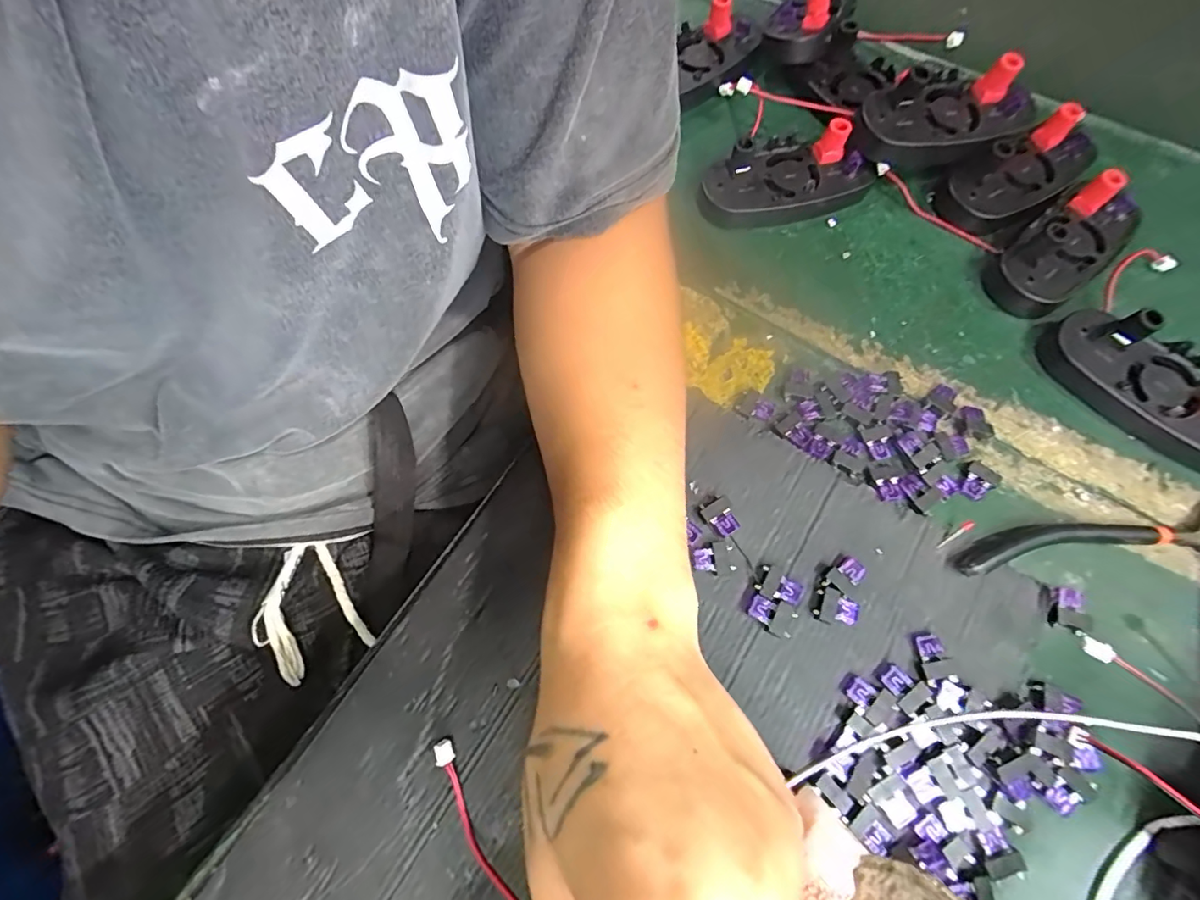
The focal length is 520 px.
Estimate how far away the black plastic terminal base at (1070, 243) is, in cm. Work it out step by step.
Endpoints: (988, 297), (1128, 177)
True span ≈ 11.1 cm
Span in pixels = √((1128 - 988)² + (297 - 177)²) = 184 px
Distance = focal length · true span / span in pixels = 520 · 11.1 / 184 = 31.4 cm
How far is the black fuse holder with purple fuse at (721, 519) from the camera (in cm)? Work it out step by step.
Endpoints: (709, 499), (732, 534)
True span ≈ 2.2 cm
Span in pixels = √((732 - 709)² + (534 - 499)²) = 42 px
Distance = focal length · true span / span in pixels = 520 · 2.2 / 42 = 27.2 cm
